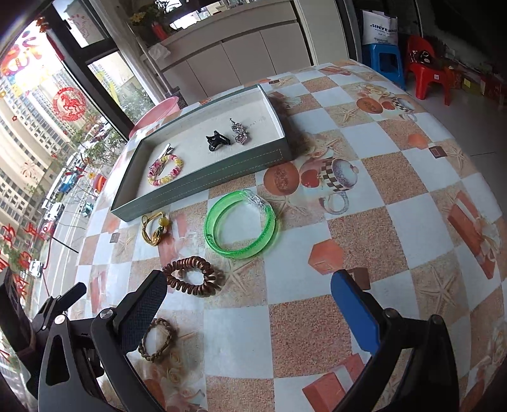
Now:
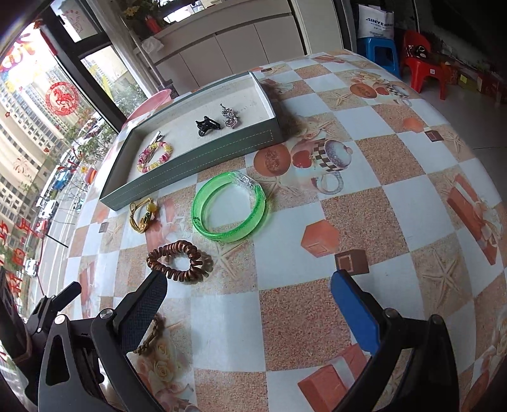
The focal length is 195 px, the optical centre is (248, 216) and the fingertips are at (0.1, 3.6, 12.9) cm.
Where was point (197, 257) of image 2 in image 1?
[210, 273]
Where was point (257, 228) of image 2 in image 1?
[267, 246]
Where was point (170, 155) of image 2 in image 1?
[181, 169]
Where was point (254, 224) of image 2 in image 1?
[265, 242]
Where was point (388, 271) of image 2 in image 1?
[388, 287]
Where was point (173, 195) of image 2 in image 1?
[185, 210]
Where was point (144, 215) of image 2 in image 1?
[156, 229]
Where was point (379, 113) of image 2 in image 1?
[384, 129]
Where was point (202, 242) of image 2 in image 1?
[214, 258]
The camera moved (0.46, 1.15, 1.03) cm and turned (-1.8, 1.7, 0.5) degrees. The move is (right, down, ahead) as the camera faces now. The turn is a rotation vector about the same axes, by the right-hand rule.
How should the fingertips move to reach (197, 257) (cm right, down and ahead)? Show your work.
In image 1: (210, 273)
Lens distortion: small
Without the rotation = (210, 273) rotated by (1.8, -1.7, -0.5) degrees = (205, 267)
Shift in y = 267 - 257 = 10 px
Pixels from centre = 267 - 216 = 51 px
Depth = (focal length * move down - pixels from centre * move ahead) / shift = (195 * 1.15 - 51 * 1.03) / 10 = (224.25 - 52.53) / 10 = 171.72 / 10 = 17.2 cm
Right of the camera: about -4.7 cm
Down from the camera: about 3.8 cm
Offset = (right, down, depth) - fingertips = (-4.7, 3.8, 17.2) - (0.1, 3.6, 12.9) = (-4.8, 0.2, 4.3) cm
Is that point where the fingertips would close? no
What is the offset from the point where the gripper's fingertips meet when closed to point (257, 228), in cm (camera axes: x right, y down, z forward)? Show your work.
In image 1: (267, 246)
Lens distortion: small
Without the rotation = (267, 246) rotated by (1.8, -1.7, -0.5) degrees = (261, 240)
Shift in y = 240 - 228 = 12 px
Pixels from centre = 240 - 216 = 24 px
Depth = (focal length * move down - pixels from centre * move ahead) / shift = (195 * 1.15 - 24 * 1.03) / 12 = (224.25 - 24.72) / 12 = 199.53 / 12 = 16.6 cm
Right of the camera = (x - centre x) * depth / focal length = (257 - 248) * 16.6 / 195 = 0.8 cm
Down from the camera = (y - centre y) * depth / focal length = (228 - 216) * 16.6 / 195 = 1.0 cm
Offset = (right, down, depth) - fingertips = (0.8, 1.0, 16.6) - (0.1, 3.6, 12.9) = (0.7, -2.6, 3.7) cm
Is that point where the fingertips would close? no
